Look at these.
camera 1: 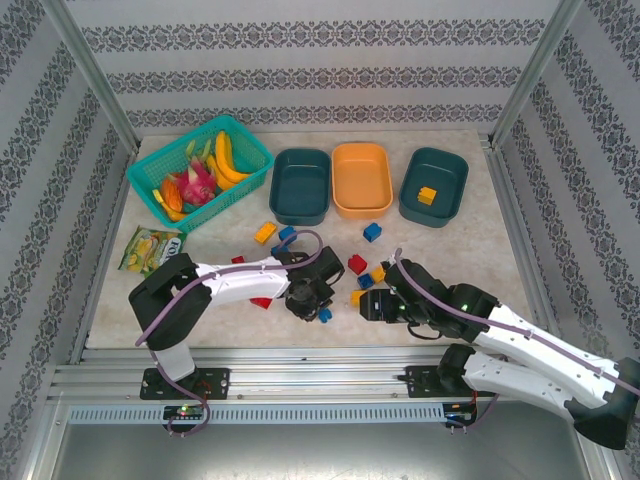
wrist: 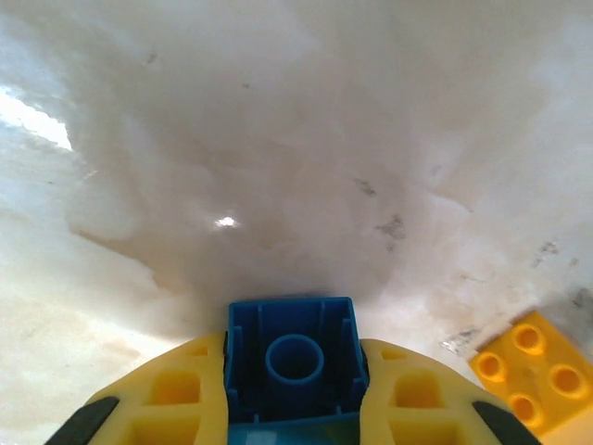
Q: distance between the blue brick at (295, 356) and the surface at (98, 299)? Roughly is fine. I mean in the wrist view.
I'd say 48 mm.

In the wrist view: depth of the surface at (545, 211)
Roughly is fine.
Roughly 100 mm.

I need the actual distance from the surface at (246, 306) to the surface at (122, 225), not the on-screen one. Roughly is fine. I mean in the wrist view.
Around 34 mm.

